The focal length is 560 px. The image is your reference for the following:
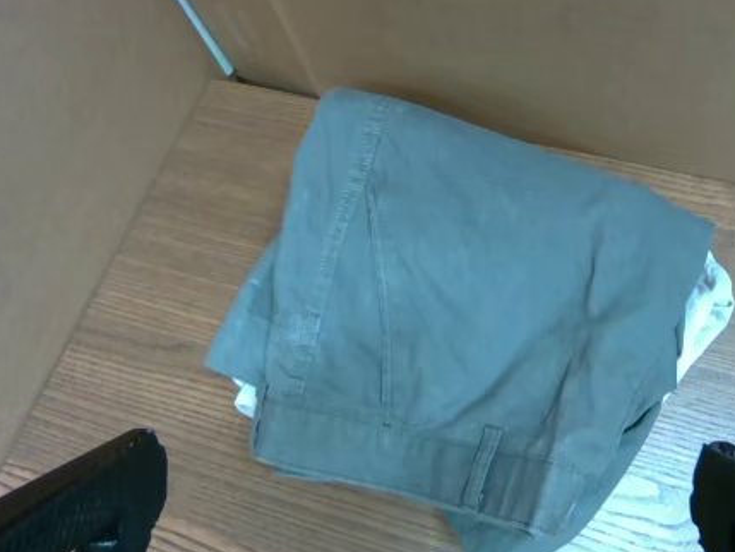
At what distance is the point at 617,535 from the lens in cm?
36.1

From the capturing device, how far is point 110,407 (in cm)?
46.6

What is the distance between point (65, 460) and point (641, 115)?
511 millimetres

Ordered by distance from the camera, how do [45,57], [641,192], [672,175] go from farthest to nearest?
[672,175] → [45,57] → [641,192]

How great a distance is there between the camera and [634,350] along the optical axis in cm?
30.9

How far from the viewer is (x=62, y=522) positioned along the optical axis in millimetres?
76

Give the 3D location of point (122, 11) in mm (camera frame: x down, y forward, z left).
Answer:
(-209, 457, 191)

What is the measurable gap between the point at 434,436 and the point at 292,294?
126mm

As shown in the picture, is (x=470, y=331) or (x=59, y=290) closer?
(x=470, y=331)

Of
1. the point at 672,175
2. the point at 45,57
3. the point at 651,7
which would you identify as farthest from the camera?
the point at 672,175

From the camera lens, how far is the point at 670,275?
0.32 m

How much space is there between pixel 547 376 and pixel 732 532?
0.24m

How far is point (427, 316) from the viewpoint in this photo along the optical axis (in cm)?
34.8

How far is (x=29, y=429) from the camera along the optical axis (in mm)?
473

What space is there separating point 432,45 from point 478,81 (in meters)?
0.05

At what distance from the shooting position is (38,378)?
0.48m

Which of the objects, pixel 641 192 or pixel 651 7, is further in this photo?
pixel 641 192

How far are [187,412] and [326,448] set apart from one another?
0.15 meters

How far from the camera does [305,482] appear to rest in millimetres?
415

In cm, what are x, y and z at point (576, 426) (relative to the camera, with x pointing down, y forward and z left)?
(8.2, 29.4, -11.4)

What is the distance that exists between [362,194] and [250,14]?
0.676 feet

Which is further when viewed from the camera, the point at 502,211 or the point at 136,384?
the point at 136,384

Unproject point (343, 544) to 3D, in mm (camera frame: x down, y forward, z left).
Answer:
(187, 395, 15)
